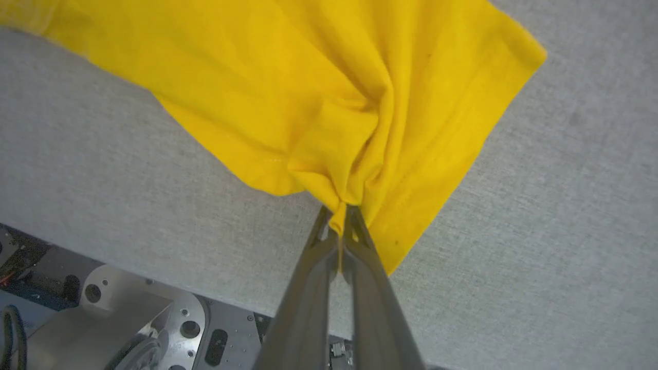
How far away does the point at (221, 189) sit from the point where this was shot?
11.7cm
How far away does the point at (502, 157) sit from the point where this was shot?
10.9cm
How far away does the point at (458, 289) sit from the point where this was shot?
12.3cm
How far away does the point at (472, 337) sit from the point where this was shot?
12.9cm
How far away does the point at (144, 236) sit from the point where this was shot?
12.1cm
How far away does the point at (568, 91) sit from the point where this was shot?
10.2cm
